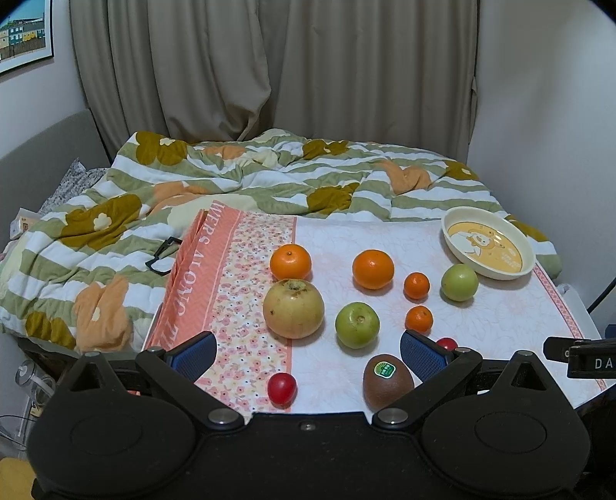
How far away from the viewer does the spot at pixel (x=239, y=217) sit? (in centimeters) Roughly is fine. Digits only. 55
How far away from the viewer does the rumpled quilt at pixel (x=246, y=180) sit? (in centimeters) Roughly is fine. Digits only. 102
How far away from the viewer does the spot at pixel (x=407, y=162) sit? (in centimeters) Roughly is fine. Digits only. 120
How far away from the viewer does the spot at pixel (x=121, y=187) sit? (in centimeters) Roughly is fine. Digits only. 93
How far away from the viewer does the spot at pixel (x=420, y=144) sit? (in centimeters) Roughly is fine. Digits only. 150
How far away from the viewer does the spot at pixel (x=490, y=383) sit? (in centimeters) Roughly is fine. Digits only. 8
